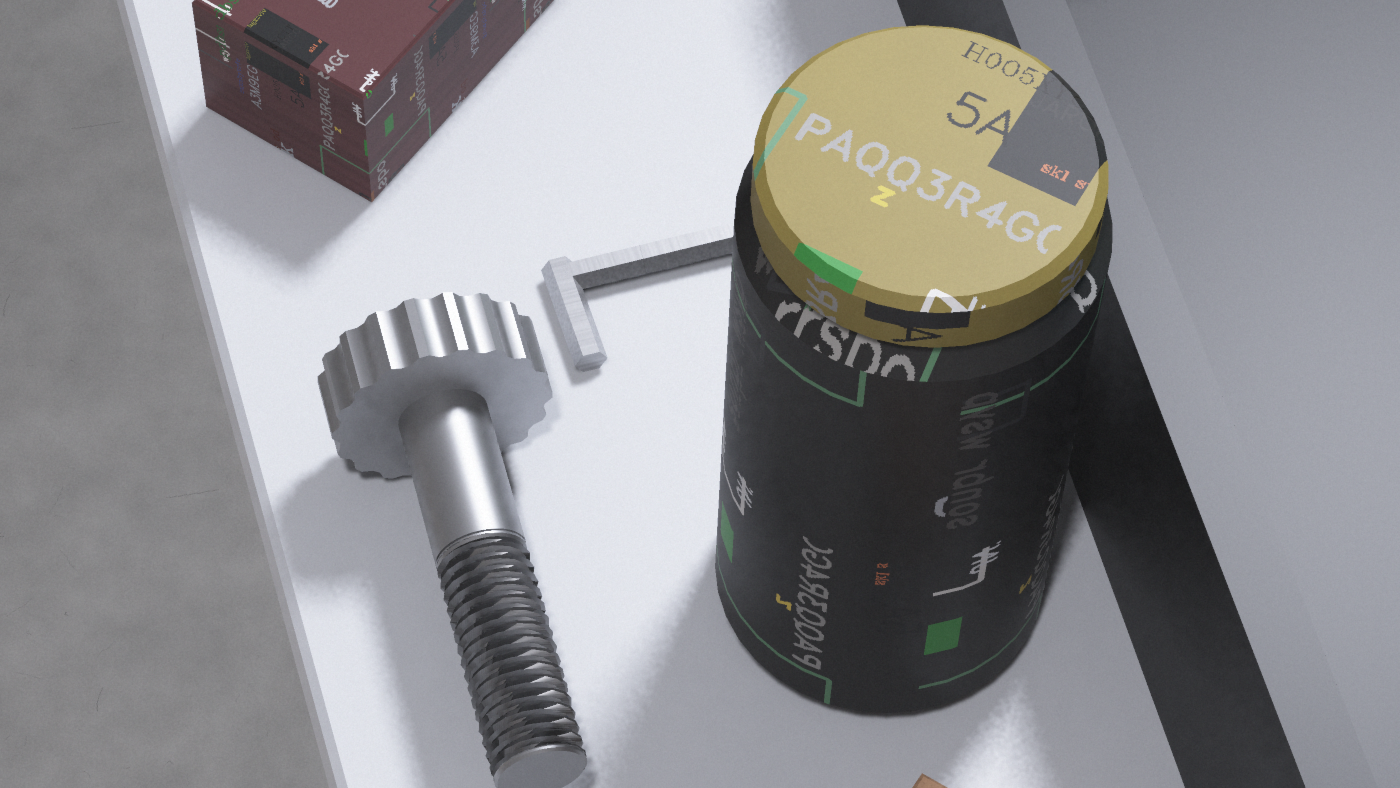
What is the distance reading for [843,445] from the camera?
70.3cm

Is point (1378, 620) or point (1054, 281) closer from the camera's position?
point (1054, 281)

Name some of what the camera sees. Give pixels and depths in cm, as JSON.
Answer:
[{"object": "bolt", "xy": [451, 438], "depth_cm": 78.6}, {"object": "jar", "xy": [906, 362], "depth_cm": 67.8}]

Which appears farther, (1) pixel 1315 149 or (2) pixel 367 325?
(1) pixel 1315 149

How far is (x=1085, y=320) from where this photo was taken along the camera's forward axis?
69.1cm

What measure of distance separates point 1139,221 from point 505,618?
152 mm

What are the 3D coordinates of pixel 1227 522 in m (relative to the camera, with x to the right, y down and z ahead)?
(0.102, 0.025, 0.731)

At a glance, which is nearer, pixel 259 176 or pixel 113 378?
pixel 259 176

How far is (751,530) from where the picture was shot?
75.3 centimetres

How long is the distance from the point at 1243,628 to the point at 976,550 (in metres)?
0.054

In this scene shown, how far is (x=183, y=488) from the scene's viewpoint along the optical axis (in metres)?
1.583

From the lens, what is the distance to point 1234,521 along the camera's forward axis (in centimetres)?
73.2

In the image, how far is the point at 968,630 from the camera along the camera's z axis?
0.763m

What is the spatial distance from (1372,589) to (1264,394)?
0.174ft

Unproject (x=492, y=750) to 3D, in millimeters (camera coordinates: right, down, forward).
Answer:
(-42, 71, 755)

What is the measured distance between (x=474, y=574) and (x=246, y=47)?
0.144 m

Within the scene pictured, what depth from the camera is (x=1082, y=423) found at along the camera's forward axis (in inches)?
31.73

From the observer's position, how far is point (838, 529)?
0.728 meters
